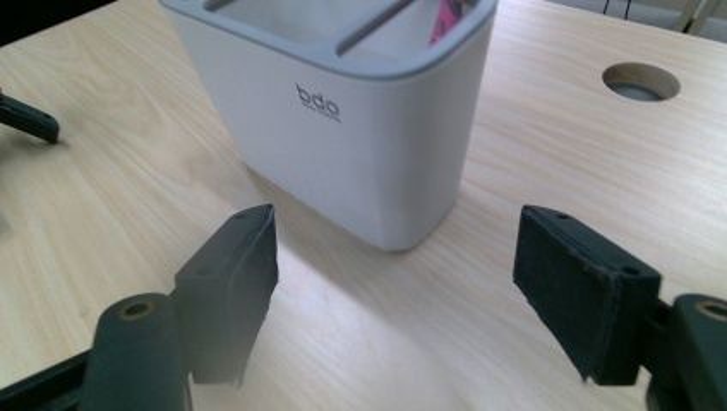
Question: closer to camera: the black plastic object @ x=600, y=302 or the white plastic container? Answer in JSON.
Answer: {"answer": "black plastic object"}

